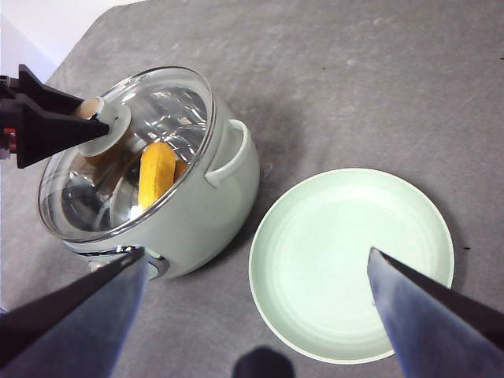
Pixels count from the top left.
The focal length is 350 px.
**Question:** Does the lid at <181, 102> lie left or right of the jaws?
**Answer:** Going by the photo, left.

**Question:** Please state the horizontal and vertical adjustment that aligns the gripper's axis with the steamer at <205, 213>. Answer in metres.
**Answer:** Aligning the claw with the steamer at <205, 213> in gripper coordinates takes 0.055 metres to the left and 0.082 metres down.

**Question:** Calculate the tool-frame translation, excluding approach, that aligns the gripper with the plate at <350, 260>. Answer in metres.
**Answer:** Aligning the claw with the plate at <350, 260> in the tool frame takes 0.094 metres to the right and 0.128 metres down.

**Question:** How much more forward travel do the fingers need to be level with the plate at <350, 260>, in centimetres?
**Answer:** The plate at <350, 260> is 20.7 centimetres ahead.

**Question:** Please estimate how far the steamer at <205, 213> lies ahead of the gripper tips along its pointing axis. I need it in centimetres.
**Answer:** Around 22.4 centimetres forward.

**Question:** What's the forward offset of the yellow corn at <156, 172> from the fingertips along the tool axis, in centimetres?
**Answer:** Something like 30.7 centimetres.

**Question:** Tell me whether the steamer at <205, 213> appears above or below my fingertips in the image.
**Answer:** In the image, the steamer at <205, 213> is above the fingertips.

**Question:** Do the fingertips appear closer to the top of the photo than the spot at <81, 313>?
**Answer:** Yes.

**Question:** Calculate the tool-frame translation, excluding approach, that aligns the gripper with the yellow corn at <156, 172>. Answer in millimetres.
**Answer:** Go 125 millimetres to the left and 68 millimetres down.

